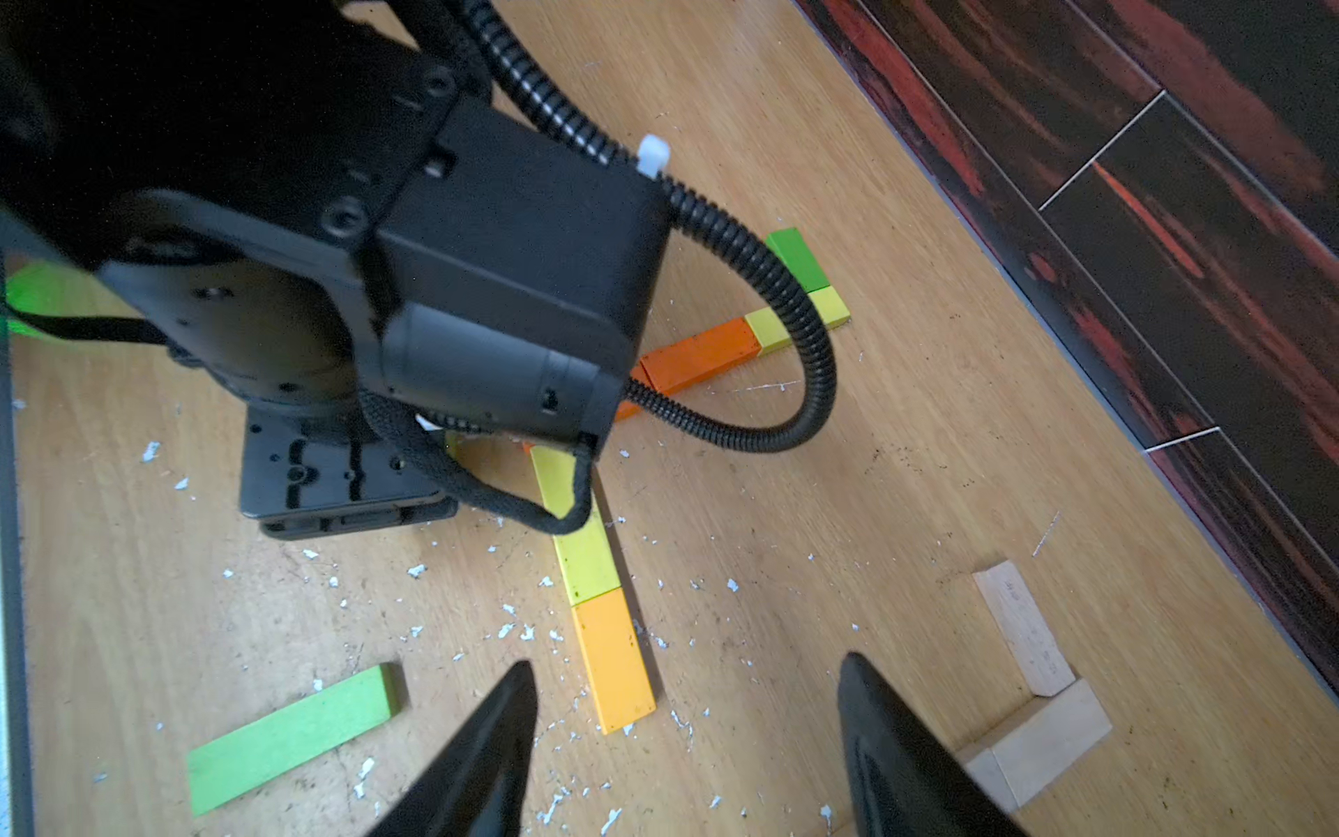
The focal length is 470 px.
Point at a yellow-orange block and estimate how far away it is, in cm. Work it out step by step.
Pixel: (616, 669)
Edges: (586, 668), (640, 653)
Span in pixels = sqrt((640 - 586)^2 + (668 - 653)^2) = 56 px
True span ≈ 2.9 cm
Depth = focal length * true span / span in pixels = 470 * 2.9 / 56 = 24.3 cm
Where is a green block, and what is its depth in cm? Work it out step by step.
Pixel: (309, 727)
Edges: (278, 710), (303, 762)
Span in pixels = sqrt((303 - 278)^2 + (762 - 710)^2) = 58 px
True span ≈ 2.5 cm
Depth = focal length * true span / span in pixels = 470 * 2.5 / 58 = 20.3 cm
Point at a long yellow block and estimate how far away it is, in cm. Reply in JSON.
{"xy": [583, 547], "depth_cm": 26.6}
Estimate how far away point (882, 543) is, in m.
0.32
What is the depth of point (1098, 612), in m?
0.34
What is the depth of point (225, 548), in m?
0.24
